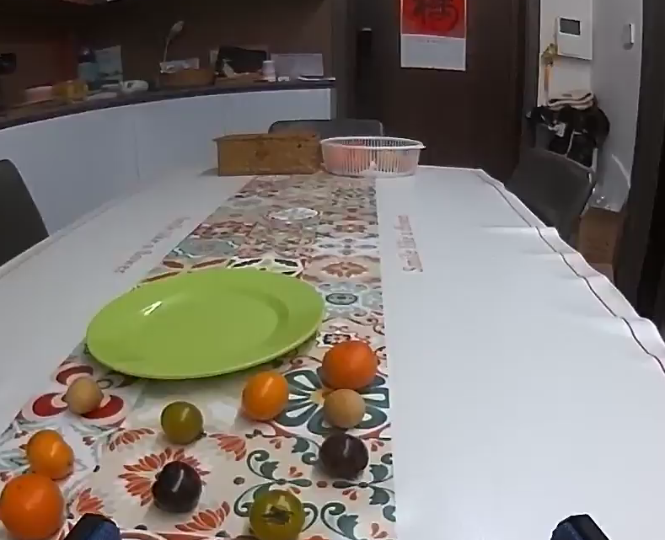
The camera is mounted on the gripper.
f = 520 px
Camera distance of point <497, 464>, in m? 0.30
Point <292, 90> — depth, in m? 2.17
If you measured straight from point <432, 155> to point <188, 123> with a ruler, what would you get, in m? 1.24
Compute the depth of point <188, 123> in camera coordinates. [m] 2.22
